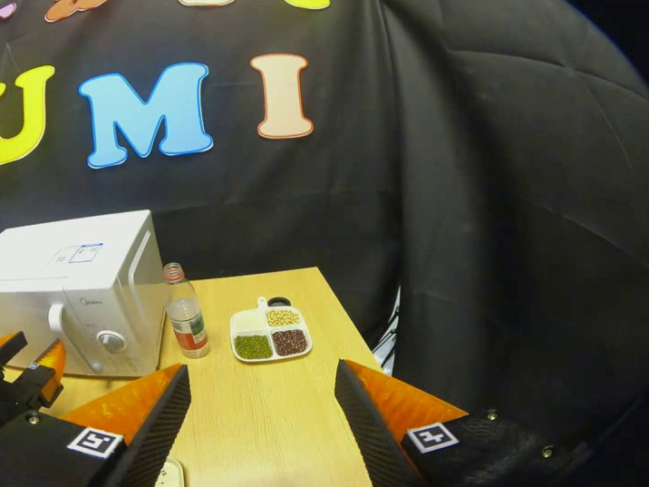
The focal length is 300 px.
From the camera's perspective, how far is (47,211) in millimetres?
523

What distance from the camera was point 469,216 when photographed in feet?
2.153

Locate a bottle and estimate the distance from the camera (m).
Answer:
(186, 314), 0.413 m

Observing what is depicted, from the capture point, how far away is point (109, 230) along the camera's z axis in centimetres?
41.7

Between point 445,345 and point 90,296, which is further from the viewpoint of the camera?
point 445,345

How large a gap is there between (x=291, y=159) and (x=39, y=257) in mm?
681

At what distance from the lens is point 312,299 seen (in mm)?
684

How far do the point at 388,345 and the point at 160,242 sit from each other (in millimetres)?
964

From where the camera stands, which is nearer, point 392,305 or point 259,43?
point 259,43

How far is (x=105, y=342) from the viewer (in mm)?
304

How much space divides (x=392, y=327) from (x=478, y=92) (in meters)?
1.036

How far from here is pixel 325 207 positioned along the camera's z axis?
877mm

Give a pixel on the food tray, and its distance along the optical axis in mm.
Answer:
[272, 336], 539 mm

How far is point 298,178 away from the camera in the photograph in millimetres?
813

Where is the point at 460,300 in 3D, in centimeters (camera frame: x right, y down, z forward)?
(37.0, 16.6, 70.3)

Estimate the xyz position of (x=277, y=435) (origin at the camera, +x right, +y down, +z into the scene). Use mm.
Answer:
(-49, 322, 337)

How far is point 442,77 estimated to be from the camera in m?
0.595

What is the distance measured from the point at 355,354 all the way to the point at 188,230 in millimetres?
567
